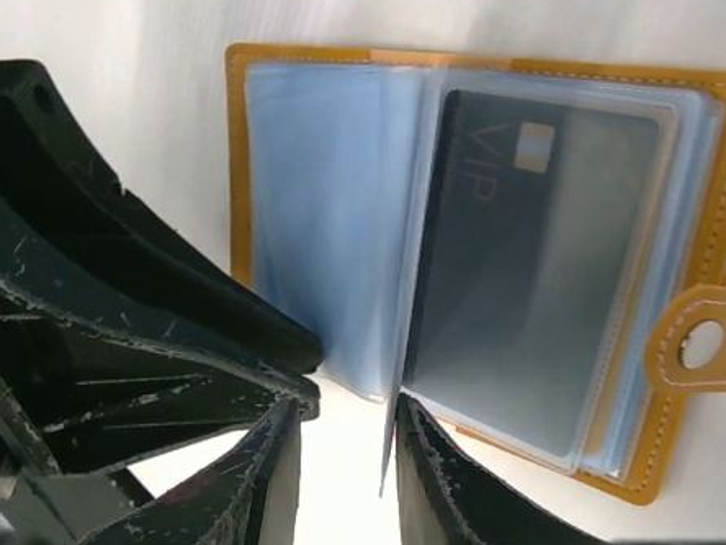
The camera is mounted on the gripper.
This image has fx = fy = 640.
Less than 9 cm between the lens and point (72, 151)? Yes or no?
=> No
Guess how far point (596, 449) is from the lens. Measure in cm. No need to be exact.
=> 17 cm
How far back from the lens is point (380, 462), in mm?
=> 213 mm
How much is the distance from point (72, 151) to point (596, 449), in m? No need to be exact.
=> 0.16 m
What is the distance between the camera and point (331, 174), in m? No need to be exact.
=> 0.20 m
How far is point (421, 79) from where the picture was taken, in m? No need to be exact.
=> 0.18 m
